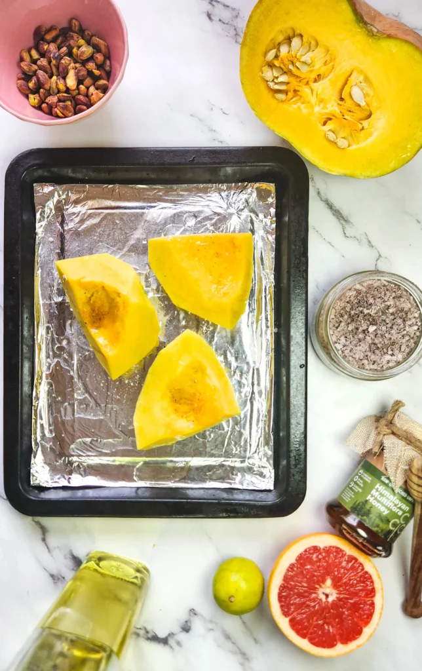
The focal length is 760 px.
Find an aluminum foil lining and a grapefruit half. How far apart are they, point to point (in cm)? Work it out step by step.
Aluminum foil lining: at (109, 403), depth ~ 65.4 cm
Grapefruit half: at (326, 595), depth ~ 63.7 cm
Gap in the image plane ~ 24.4 cm
Depth gap = 65.4 - 63.7 = 1.7 cm
Total distance = sqrt(gap in the image plane**2 + depth gap**2) = sqrt(24.4**2 + 1.7**2) = 24.5 cm
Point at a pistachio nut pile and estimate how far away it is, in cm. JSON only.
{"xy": [64, 70], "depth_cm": 61.3}
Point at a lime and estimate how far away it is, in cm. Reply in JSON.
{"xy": [238, 586], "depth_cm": 62.7}
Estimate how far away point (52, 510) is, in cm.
64.4
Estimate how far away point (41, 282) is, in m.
0.651
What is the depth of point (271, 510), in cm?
63.9
